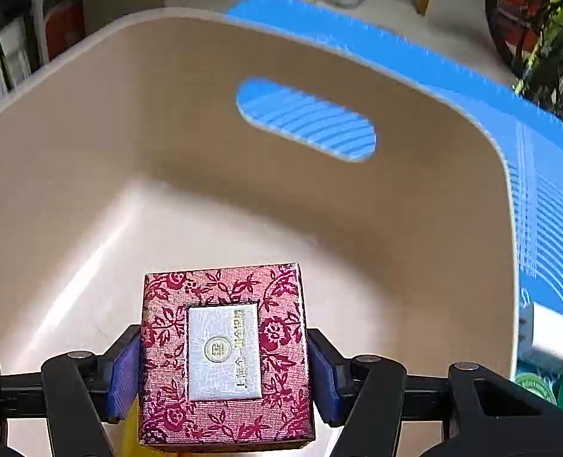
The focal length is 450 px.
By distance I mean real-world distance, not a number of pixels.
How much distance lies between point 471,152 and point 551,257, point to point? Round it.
Somewhere around 20 cm.
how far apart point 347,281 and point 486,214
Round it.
Approximately 11 cm.
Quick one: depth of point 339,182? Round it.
Looks like 26 cm.
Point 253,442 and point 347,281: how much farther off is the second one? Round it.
The gap is 17 cm.
